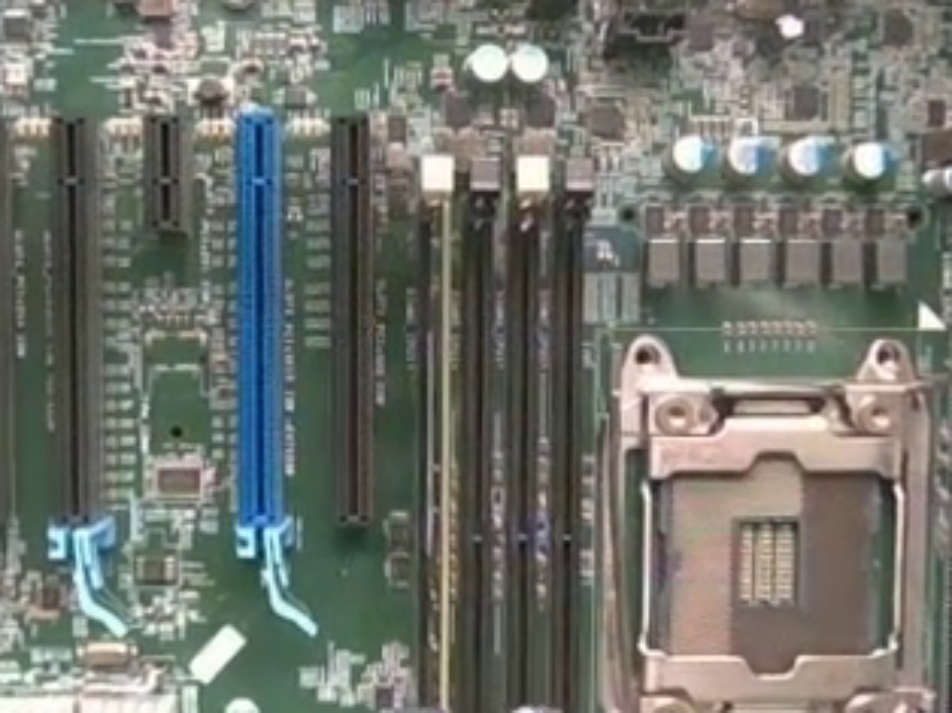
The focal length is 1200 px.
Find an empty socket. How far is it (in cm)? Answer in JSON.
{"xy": [771, 544], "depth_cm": 27.5}
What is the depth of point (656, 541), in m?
0.273
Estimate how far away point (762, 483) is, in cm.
27.3
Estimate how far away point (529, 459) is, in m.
0.272
